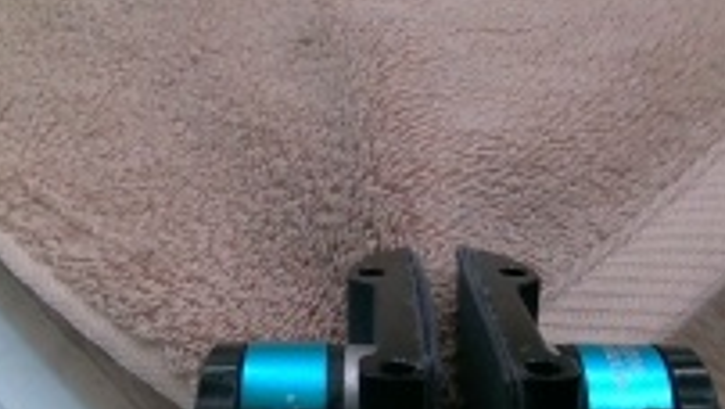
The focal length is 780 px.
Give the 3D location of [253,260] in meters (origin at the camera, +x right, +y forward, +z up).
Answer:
(-0.022, 0.156, -0.011)

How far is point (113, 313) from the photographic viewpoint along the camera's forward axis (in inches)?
5.31

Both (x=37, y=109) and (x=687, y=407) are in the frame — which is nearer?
(x=687, y=407)

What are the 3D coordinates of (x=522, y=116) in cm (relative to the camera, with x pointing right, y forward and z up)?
(3.6, 18.0, 2.0)

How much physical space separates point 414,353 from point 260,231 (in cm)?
8.4

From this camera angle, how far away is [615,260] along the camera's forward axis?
14.5 centimetres

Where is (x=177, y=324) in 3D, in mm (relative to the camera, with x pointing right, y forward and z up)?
(-33, 135, -21)

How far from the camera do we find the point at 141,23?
0.206 m

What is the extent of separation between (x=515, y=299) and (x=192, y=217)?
90mm

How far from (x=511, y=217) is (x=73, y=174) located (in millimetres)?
95

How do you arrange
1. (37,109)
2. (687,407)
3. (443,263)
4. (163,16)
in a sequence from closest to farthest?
(687,407)
(443,263)
(37,109)
(163,16)

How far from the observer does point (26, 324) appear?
15.9cm

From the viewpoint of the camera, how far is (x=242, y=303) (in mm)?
144

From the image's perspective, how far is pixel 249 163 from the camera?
0.572ft

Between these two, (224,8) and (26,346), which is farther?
(224,8)

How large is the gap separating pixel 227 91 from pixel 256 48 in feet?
0.055

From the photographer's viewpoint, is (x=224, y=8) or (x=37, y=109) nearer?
(x=37, y=109)

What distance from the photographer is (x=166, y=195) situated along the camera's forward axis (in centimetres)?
16.8

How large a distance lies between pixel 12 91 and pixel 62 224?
1.86 inches

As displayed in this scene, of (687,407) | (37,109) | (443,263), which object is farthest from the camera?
(37,109)

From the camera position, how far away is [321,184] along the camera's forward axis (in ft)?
0.549

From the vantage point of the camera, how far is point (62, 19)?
0.207m

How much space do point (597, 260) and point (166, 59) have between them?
11.6cm
